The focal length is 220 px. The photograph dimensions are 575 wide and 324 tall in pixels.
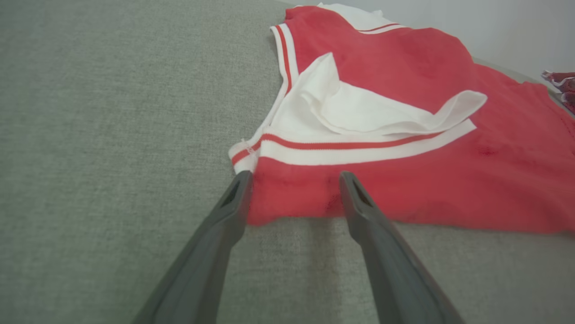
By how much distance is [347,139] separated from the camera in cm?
12.9

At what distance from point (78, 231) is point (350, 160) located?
5.18 inches

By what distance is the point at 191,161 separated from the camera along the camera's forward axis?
4.38 inches

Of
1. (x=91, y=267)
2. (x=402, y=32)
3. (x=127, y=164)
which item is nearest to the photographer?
(x=91, y=267)

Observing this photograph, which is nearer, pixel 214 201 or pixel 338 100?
pixel 214 201

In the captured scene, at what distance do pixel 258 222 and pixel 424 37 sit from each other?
0.910ft

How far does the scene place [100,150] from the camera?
10.3 cm

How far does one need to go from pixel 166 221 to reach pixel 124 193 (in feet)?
0.077

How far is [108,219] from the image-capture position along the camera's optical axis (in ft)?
0.297

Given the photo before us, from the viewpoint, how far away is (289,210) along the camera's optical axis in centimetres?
10.7

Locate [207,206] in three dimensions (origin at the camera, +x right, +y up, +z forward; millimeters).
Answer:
(-38, -16, 102)

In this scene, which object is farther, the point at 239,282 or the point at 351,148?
the point at 351,148

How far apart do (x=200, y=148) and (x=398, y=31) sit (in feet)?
0.841

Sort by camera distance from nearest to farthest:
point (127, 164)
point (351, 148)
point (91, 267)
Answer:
1. point (91, 267)
2. point (127, 164)
3. point (351, 148)

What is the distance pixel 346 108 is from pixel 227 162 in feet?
0.277

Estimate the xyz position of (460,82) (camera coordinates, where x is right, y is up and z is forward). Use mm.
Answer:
(179, 93, 218)

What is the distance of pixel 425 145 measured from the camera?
0.467ft

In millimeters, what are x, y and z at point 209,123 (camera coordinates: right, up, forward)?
(-46, 28, 125)

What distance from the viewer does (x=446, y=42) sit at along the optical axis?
0.780 feet

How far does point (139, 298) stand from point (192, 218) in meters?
0.036

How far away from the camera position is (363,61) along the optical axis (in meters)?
0.190

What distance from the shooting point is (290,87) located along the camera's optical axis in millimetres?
147

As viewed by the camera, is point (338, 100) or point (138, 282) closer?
point (138, 282)
